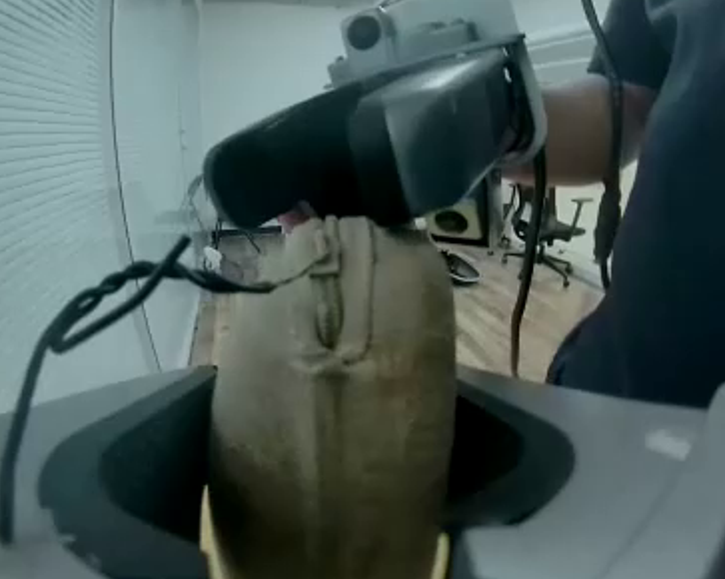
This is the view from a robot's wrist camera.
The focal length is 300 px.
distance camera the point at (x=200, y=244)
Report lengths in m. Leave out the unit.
2.21
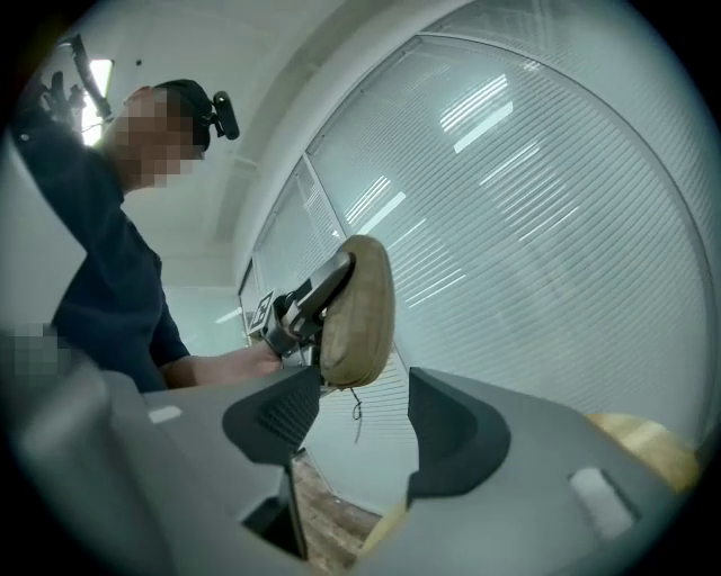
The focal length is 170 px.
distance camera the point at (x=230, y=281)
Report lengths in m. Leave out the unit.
2.29
